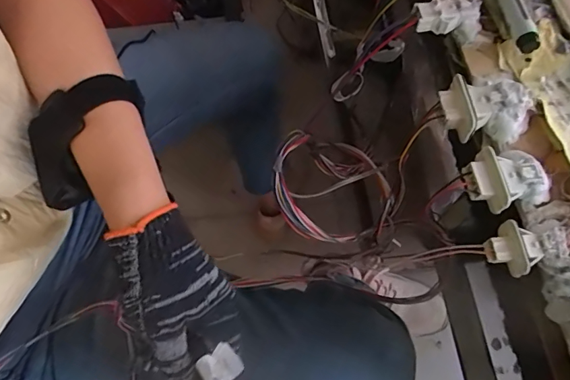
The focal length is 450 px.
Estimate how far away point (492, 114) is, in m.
0.297
